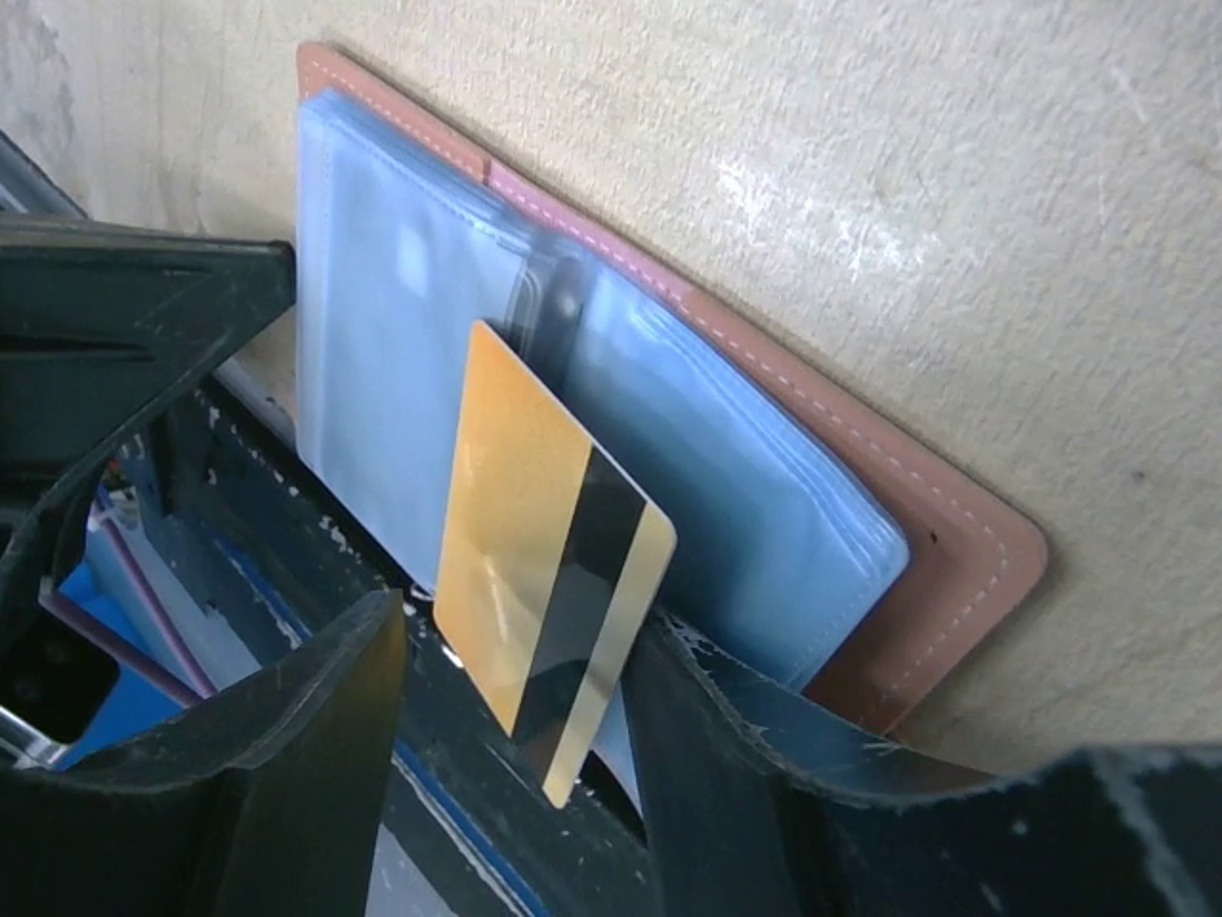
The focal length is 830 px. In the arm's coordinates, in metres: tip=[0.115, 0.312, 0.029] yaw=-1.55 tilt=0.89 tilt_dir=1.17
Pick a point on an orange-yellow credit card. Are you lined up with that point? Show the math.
Orange-yellow credit card: pixel (556, 533)
Going straight down, the gripper lands at: (525, 607)
Offset right in the image ≈ 0.008 m
Offset up in the image ≈ 0.020 m
Image right, in the arm's axes = (cos(yaw), sin(yaw)) = (cos(-1.55), sin(-1.55)) = (0.021, -1.000)
Image up, in the arm's axes = (-sin(yaw), cos(yaw)) = (1.000, 0.021)
Move = offset right * image right + offset up * image up = 0.008 * (0.021, -1.000) + 0.020 * (1.000, 0.021) = (0.020, -0.008) m
Goal = tip + move = (0.115, 0.312) + (0.020, -0.008) = (0.135, 0.304) m
Distance to move = sqrt(0.020^2 + (-0.008)^2) = 0.022 m
Lined up (within 0.02 m)? 0.022 >= 0.02, so no
